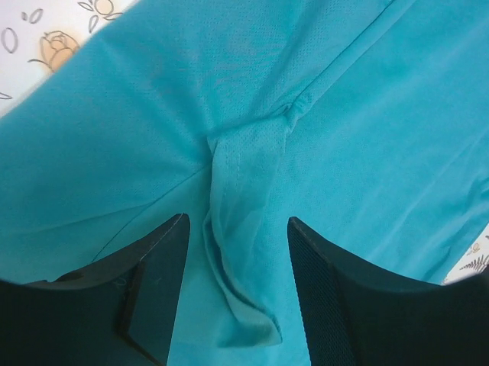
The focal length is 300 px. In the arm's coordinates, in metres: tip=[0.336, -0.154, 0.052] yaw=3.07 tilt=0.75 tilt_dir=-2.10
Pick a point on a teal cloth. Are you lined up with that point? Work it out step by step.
Teal cloth: at (243, 116)
Spot straight below the gripper: (221, 209)
Error right in the picture ≈ 0.017 m
Error up in the picture ≈ 0.051 m
Picture right, in the arm's axes = (cos(yaw), sin(yaw)) = (cos(3.07), sin(3.07)) = (-0.997, 0.072)
Picture up, in the arm's axes = (-sin(yaw), cos(yaw)) = (-0.072, -0.997)
Move = error right × picture right + error up × picture up = 0.017 × (-0.997, 0.072) + 0.051 × (-0.072, -0.997) = (-0.021, -0.050) m
New position = tip + move = (0.336, -0.154) + (-0.021, -0.050) = (0.315, -0.204) m
Distance to move = √((-0.021)² + (-0.050)²) = 0.054 m
Lined up (within 0.02 m)? 0.054 ≥ 0.02, so no
